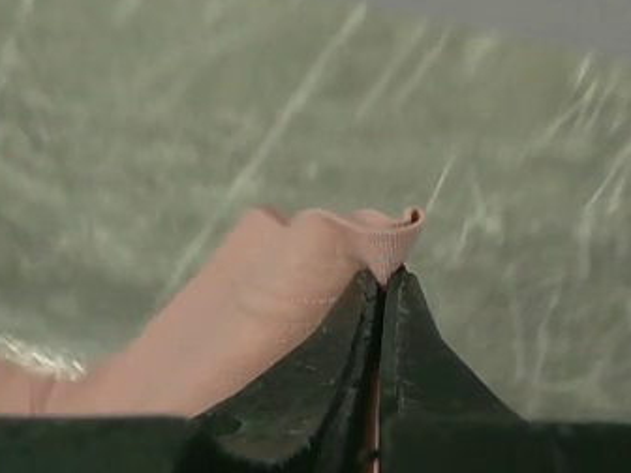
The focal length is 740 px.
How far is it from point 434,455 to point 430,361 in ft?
0.21

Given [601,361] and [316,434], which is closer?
[316,434]

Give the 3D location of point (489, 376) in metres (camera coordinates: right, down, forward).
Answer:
(0.101, 0.081, 0.425)

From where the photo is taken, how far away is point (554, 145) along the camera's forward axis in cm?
46.9

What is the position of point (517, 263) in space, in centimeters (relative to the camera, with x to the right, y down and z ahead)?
(12.4, 1.7, 44.5)

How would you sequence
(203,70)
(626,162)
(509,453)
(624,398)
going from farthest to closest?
(203,70) → (626,162) → (624,398) → (509,453)

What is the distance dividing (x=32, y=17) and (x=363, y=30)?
0.23 meters

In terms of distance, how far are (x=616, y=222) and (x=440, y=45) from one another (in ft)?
0.56

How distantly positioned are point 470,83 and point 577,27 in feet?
0.27

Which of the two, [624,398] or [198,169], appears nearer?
[624,398]

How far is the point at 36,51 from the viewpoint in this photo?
53.0 cm

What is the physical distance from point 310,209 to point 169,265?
0.302ft

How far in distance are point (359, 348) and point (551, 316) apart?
0.36m

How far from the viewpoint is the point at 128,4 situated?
1.762 ft

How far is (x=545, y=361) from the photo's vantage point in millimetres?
424

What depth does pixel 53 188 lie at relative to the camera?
49.2 cm

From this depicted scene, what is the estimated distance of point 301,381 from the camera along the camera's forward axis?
92 millimetres

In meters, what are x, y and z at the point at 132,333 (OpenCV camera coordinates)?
(-0.106, 0.056, 0.454)

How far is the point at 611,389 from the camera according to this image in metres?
0.41

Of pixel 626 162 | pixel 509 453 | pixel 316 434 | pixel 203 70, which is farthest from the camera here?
pixel 203 70

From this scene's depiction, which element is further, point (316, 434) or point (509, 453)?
point (316, 434)

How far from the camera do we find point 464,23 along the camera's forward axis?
1.661 ft

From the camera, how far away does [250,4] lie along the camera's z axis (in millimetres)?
529
